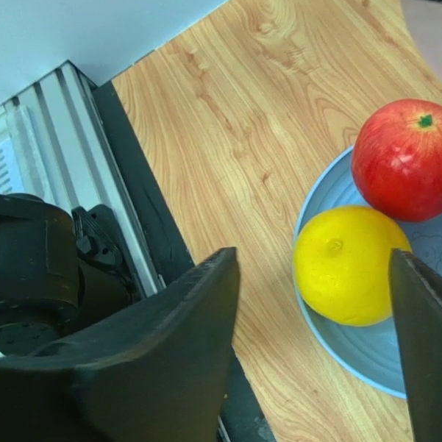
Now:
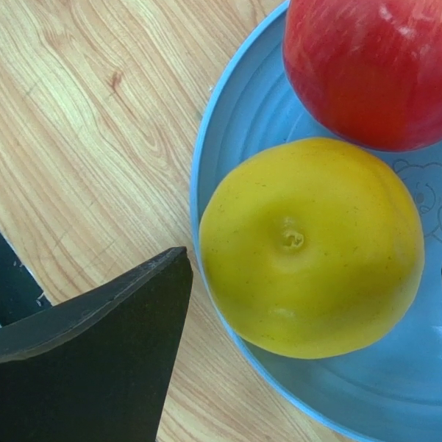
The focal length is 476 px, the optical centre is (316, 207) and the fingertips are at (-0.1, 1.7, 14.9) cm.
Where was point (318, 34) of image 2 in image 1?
[363, 155]
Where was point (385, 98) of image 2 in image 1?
[394, 187]
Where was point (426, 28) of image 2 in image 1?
[411, 154]
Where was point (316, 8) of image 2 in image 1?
[363, 144]
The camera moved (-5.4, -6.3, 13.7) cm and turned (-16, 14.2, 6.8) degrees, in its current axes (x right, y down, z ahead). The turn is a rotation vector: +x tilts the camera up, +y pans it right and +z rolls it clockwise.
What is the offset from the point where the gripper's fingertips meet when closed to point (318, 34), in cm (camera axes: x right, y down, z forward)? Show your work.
Match in image 1: (363, 155)
Lens distortion: small
With the camera's turn undone = (363, 155) rotated by (16, -14.2, -6.8) degrees = (227, 13)
Disparity in x = 227 - 318 = -91 px
Pixels from centre = 227 - 316 = -89 px
Depth = (focal length × move right - pixels from centre × move ahead) / disparity = (476 × (-5.4) - (-89) × 13.7) / (-91) = (-2570.4 - (-1219.3)) / (-91) = -1351.1 / (-91) = 14.8 cm
Right of the camera = (x - centre x) × depth / focal length = (318 - 316) × 14.8 / 476 = 0.1 cm
Down from the camera = (y - centre y) × depth / focal length = (34 - 207) × 14.8 / 476 = -5.4 cm
From the fingertips = (right, down, depth) - fingertips = (0.1, -5.4, 14.8) - (-0.1, 1.7, 14.9) = (0.2, -7.1, -0.1) cm
Is that point where the fingertips would close? no
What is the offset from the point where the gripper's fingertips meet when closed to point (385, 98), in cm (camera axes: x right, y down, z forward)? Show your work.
Match in image 1: (394, 187)
Lens distortion: small
With the camera's turn undone = (394, 187) rotated by (16, -14.2, -6.8) degrees = (264, 47)
Disparity in x = 264 - 385 = -121 px
Pixels from centre = 264 - 316 = -52 px
Depth = (focal length × move right - pixels from centre × move ahead) / disparity = (476 × (-5.4) - (-52) × 13.7) / (-121) = (-2570.4 - (-712.4)) / (-121) = -1858 / (-121) = 15.4 cm
Right of the camera = (x - centre x) × depth / focal length = (385 - 316) × 15.4 / 476 = 2.2 cm
Down from the camera = (y - centre y) × depth / focal length = (98 - 207) × 15.4 / 476 = -3.5 cm
From the fingertips = (right, down, depth) - fingertips = (2.2, -3.5, 15.4) - (-0.1, 1.7, 14.9) = (2.3, -5.2, 0.5) cm
Is that point where the fingertips would close? no
